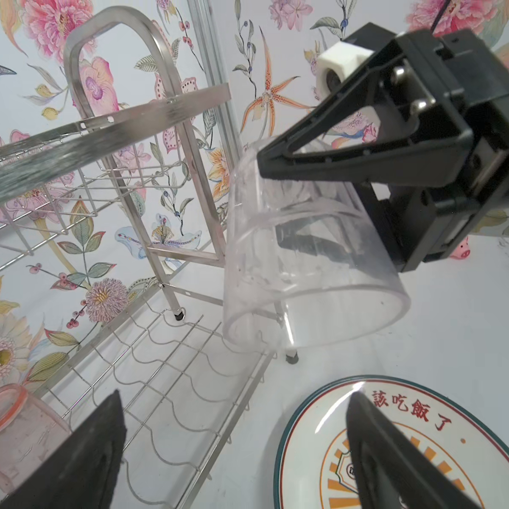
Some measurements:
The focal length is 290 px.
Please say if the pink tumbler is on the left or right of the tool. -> I'm going with left.
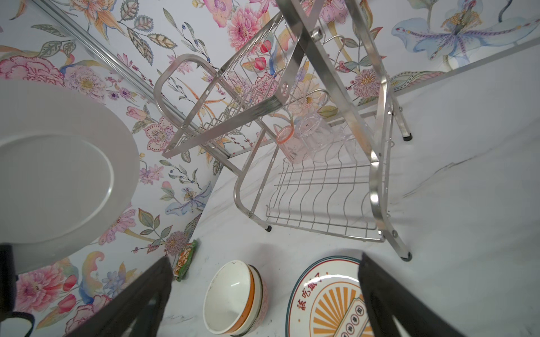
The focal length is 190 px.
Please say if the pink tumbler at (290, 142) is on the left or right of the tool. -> I'm going with right.
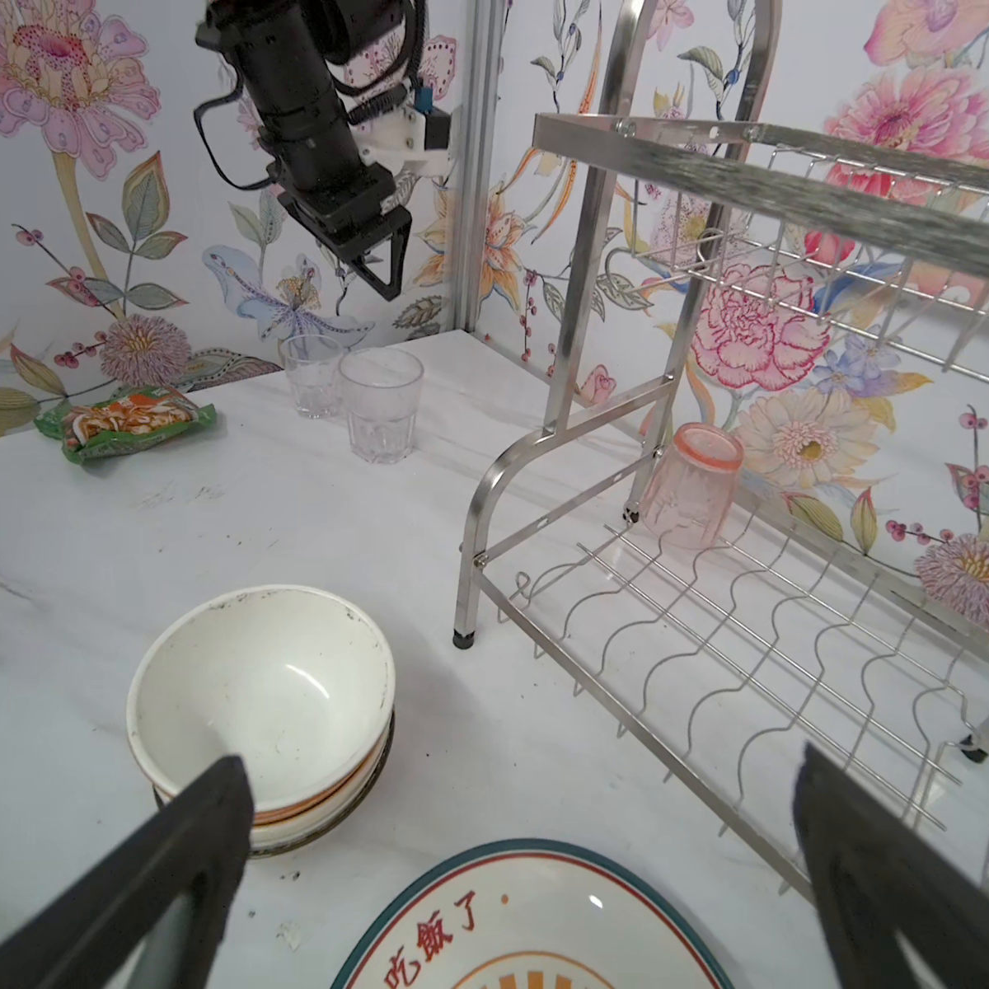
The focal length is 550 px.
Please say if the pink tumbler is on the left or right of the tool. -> I'm going with right.
